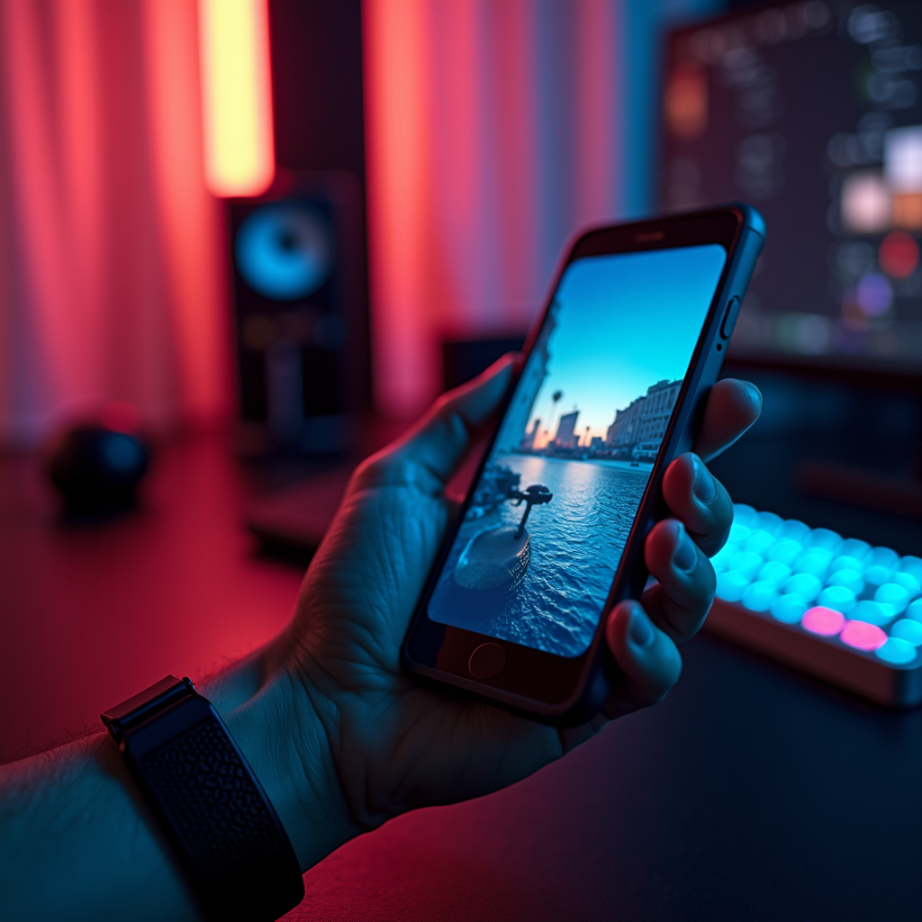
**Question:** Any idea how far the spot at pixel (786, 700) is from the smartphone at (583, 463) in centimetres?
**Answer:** 8.3 centimeters

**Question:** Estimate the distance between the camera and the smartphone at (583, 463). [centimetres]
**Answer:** 30.9 centimeters

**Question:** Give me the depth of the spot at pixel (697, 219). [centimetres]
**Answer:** 31.8 centimeters

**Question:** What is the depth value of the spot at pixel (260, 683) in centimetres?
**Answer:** 30.5 centimeters

